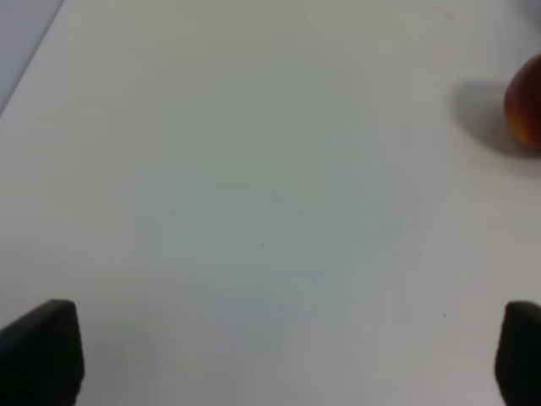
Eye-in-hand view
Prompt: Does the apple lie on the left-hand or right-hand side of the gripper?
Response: right

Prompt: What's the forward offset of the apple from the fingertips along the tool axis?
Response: 28.7 cm

